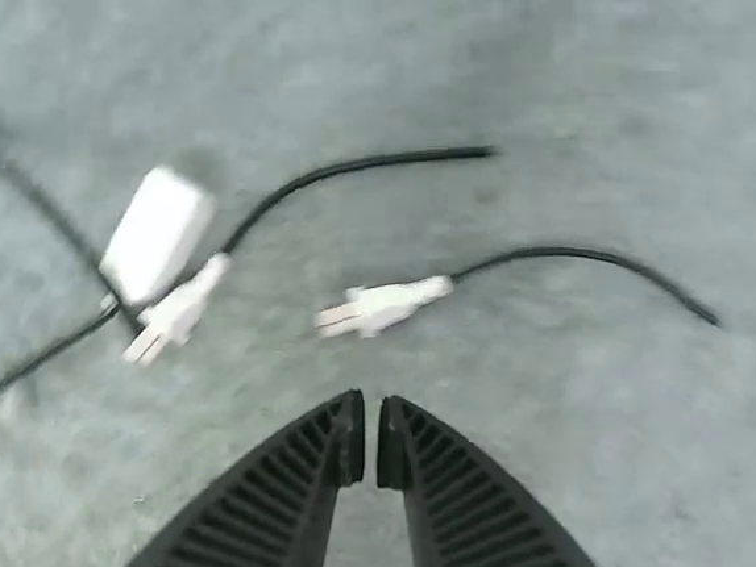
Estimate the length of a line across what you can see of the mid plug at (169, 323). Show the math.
Real span ≈ 5.0 cm
Endpoints: (125, 359), (215, 286)
Span in the image = sqrt((215 - 125)^2 + (359 - 286)^2) = 116 px
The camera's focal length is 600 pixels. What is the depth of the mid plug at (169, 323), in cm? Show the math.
Distance = focal length * real span / span in the image = 600 * 5.0 / 116 = 25.9 cm
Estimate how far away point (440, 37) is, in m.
0.248
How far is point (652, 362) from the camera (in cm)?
25.5
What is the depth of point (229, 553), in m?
0.084
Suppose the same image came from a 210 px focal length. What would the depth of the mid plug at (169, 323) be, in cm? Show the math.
Distance = focal length * real span / span in the image = 210 * 5.0 / 116 = 9.1 cm
